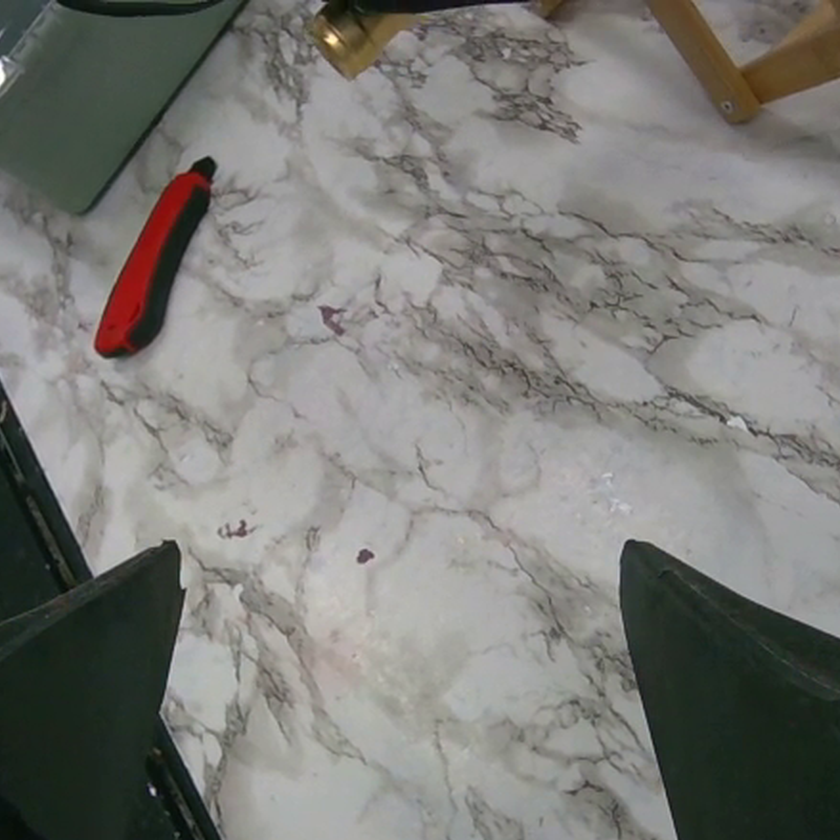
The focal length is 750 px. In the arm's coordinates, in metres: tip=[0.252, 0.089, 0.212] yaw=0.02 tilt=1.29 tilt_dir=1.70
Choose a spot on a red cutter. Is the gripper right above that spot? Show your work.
Red cutter: at (134, 314)
Going straight down, the gripper lands at: (582, 677)
Offset right in the picture ≈ -0.260 m
Offset up in the picture ≈ 0.237 m
Picture right, in the arm's axes = (cos(yaw), sin(yaw)) = (cos(0.02), sin(0.02)) = (1.000, 0.020)
Picture up, in the arm's axes = (-sin(yaw), cos(yaw)) = (-0.020, 1.000)
Move = offset right × picture right + offset up × picture up = -0.260 × (1.000, 0.020) + 0.237 × (-0.020, 1.000) = (-0.265, 0.232) m
New position = tip + move = (0.252, 0.089) + (-0.265, 0.232) = (-0.013, 0.321) m
Length of the move = √((-0.265)² + 0.232²) = 0.352 m
Lined up (within 0.02 m)? 0.352 ≥ 0.02, so no
